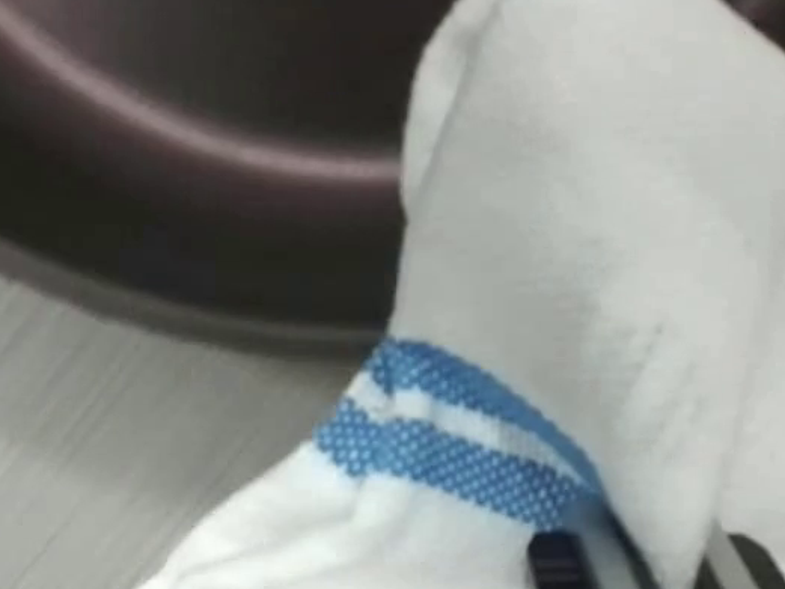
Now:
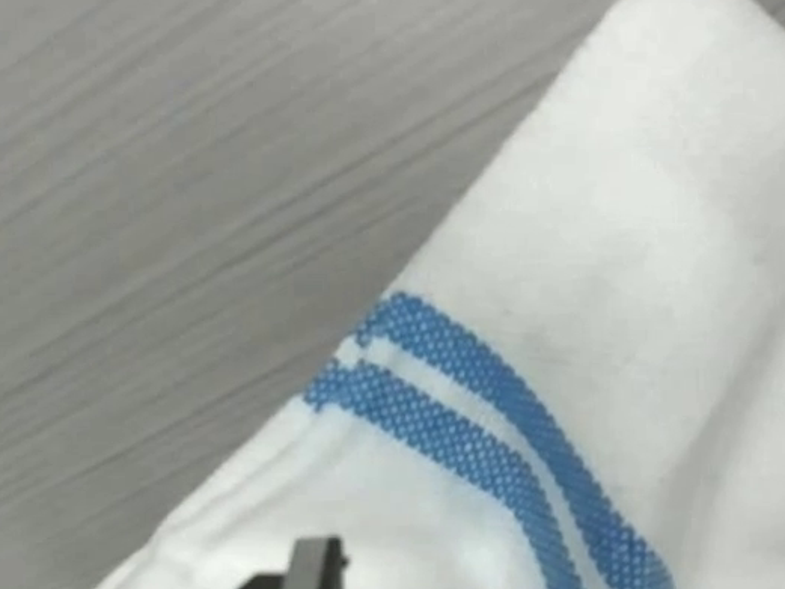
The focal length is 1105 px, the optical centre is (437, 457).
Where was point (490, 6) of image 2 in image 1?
out of view
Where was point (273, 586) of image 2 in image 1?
on the gripper
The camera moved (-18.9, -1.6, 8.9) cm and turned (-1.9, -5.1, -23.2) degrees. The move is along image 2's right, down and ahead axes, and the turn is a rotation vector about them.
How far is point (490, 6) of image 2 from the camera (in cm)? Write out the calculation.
Match in image 1: out of view, so can't triangulate
Estimated depth ~ 19.7 cm
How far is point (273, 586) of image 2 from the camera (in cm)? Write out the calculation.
Match in image 1: it moves with the camera, so can't triangulate
Estimated depth ~ 14.5 cm
